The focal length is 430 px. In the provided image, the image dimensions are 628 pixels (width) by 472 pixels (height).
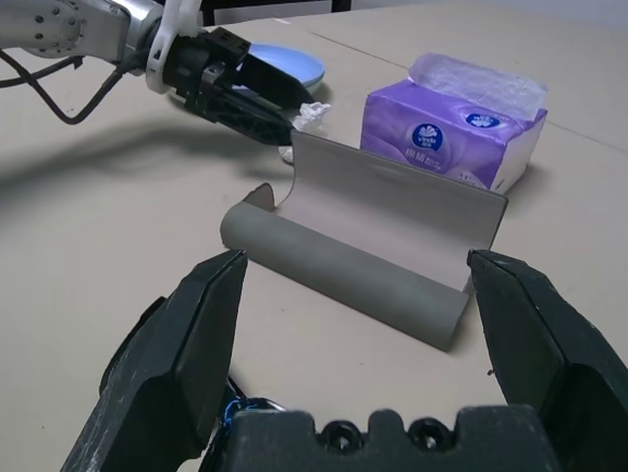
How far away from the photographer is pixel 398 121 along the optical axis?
33.7 cm

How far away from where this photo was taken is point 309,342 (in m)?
0.224

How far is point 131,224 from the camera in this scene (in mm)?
292

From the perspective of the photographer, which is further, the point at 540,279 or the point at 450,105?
the point at 450,105

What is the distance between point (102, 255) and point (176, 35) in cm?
17.5

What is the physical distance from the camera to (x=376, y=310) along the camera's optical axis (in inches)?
9.03

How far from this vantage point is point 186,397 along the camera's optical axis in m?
0.081

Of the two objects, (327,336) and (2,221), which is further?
(2,221)

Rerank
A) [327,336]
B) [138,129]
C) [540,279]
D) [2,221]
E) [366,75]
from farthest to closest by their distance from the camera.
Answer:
[366,75] > [138,129] > [2,221] > [327,336] > [540,279]

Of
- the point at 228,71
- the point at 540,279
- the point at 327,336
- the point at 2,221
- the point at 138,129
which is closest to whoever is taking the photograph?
the point at 540,279

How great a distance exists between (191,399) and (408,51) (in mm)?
725

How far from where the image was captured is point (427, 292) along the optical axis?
0.718 ft

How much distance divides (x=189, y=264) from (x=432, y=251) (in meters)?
0.158

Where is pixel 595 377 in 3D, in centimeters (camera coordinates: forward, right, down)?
(7.3, 4.8, 2.4)

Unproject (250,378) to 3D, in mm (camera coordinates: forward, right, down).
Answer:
(205, -30, 68)

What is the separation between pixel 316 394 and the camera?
0.201 metres

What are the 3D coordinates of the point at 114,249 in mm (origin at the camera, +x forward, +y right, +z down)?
(271, -127, 8)

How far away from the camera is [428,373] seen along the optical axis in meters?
0.214

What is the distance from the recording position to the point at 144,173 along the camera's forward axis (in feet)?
1.133

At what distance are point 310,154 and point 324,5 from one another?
5.205 ft

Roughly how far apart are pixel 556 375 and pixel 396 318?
0.148m

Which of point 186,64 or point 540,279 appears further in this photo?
point 186,64
